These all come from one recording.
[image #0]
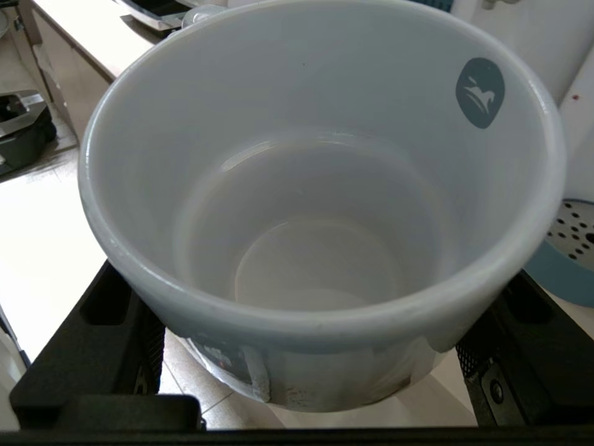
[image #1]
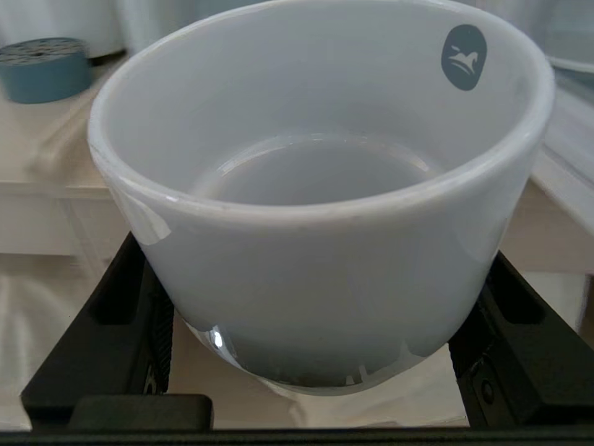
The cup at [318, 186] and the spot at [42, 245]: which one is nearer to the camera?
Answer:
the cup at [318, 186]
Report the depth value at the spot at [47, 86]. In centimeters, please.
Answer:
48.5 centimetres
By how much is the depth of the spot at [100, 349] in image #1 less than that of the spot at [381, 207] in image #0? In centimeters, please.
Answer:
5.7 centimetres
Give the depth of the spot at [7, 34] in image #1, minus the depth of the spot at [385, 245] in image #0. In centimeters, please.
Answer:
43.9 centimetres
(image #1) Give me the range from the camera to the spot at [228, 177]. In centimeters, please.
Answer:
12.3 centimetres
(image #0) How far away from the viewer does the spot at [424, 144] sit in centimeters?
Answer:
11.4 centimetres
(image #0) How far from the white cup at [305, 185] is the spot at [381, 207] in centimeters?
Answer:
2.5 centimetres
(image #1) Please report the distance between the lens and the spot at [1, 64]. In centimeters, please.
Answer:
47.1 centimetres
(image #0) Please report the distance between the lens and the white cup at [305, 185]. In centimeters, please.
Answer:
12.9 centimetres
